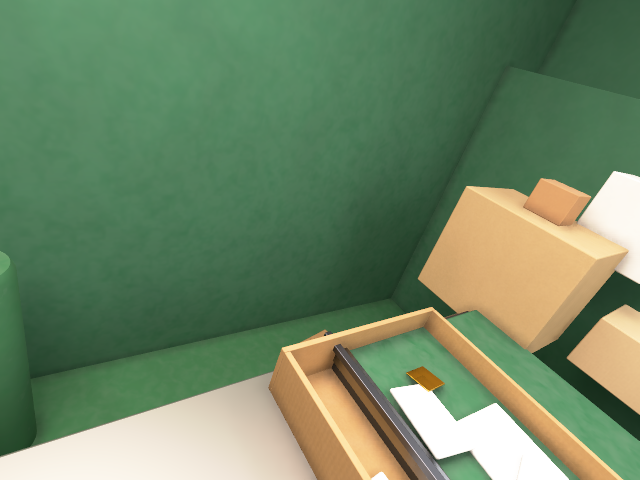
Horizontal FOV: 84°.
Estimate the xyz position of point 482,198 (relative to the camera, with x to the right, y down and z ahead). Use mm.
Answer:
(554, -141, 1214)

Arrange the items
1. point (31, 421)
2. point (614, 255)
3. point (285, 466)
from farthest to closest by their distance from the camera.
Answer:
point (31, 421)
point (614, 255)
point (285, 466)

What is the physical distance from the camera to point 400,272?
8.117 feet

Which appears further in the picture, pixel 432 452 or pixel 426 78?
pixel 426 78

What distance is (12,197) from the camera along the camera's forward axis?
1022 millimetres

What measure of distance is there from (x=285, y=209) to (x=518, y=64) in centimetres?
150.0

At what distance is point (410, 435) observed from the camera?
690 mm

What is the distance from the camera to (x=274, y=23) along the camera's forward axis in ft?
3.749

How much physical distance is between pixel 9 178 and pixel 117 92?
382mm

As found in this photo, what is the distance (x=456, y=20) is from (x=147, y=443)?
5.962 feet

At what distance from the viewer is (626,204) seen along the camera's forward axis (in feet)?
3.777

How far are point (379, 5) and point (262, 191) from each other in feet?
2.683

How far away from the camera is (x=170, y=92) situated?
1.091m

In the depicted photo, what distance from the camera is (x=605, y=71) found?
71.03 inches

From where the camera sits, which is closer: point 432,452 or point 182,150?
point 432,452

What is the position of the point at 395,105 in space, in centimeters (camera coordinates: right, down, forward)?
(34.1, -60.7, 160.8)

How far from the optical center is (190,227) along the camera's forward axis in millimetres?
1387

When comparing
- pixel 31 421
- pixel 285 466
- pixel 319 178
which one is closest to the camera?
pixel 285 466

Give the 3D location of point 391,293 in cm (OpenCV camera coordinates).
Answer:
(51.6, 38.6, 257.2)

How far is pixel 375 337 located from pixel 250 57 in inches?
37.61

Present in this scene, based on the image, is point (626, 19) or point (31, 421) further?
point (626, 19)

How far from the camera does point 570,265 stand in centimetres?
101.8

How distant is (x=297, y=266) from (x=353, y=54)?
1.011 metres
